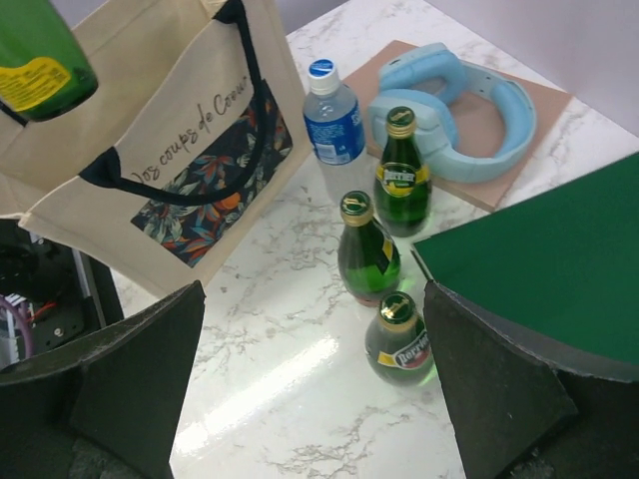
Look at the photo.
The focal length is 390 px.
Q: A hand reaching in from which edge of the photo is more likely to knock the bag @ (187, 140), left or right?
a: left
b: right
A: a
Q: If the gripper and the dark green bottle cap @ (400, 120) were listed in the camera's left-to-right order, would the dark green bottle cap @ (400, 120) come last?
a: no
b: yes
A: b
